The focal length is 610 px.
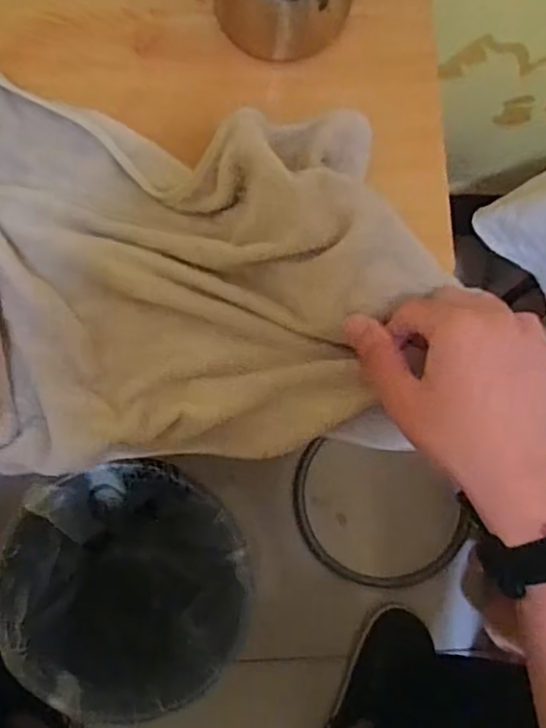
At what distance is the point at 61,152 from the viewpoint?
42.5cm

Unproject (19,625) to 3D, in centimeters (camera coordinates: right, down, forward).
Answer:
(-25.0, 25.7, 54.0)

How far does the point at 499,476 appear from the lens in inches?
12.59

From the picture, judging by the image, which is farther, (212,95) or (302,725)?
(302,725)

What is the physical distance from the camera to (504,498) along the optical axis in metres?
0.32

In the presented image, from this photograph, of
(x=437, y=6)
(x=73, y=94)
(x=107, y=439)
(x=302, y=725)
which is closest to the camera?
(x=107, y=439)

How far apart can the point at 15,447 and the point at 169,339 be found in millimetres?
122

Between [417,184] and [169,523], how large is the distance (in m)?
0.51

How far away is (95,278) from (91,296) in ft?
0.04

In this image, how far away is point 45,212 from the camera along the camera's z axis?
1.345 feet

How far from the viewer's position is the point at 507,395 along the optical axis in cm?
32.6

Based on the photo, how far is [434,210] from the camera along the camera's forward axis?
457 mm

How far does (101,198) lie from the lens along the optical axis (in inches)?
16.47

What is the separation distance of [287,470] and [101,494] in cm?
31.7

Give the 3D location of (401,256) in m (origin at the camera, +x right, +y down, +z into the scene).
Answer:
(0.075, -0.062, 0.403)

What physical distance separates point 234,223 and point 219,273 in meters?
0.03

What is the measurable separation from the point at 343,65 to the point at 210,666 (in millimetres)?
521

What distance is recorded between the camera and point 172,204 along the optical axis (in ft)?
1.37

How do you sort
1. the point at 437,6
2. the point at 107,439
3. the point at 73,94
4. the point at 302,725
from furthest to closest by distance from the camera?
the point at 302,725 > the point at 437,6 > the point at 73,94 > the point at 107,439

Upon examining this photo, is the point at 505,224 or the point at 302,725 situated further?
the point at 302,725

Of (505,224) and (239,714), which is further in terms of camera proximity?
(239,714)

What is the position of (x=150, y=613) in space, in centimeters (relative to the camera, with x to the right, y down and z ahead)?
(-15.2, 30.5, 68.6)

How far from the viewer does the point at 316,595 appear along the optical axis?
822 millimetres
